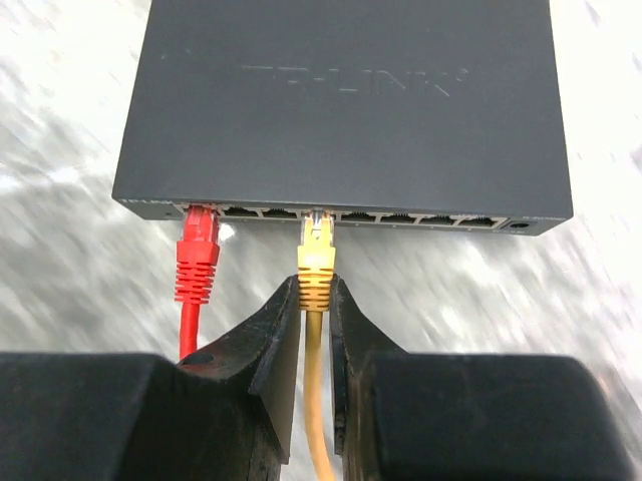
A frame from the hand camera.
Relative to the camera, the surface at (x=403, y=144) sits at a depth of 146 mm.
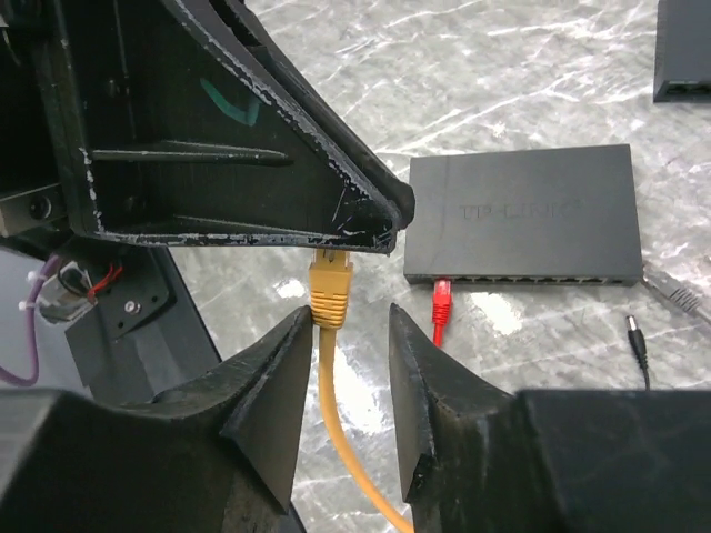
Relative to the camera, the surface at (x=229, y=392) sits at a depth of 78 mm.
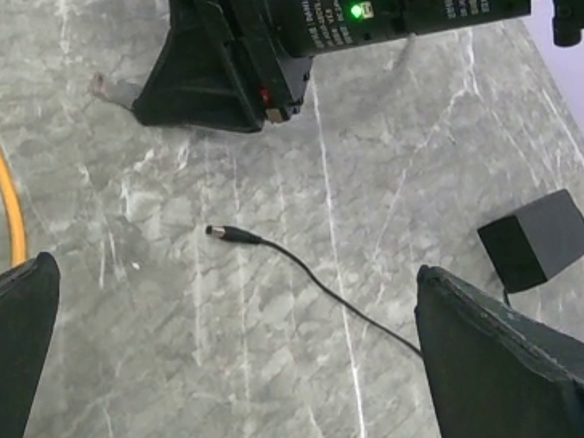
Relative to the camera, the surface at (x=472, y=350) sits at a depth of 114 mm.
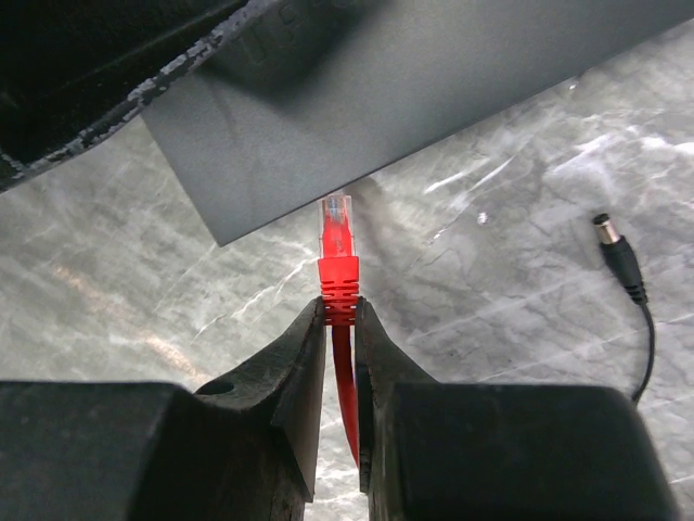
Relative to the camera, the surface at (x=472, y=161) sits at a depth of 147 mm.
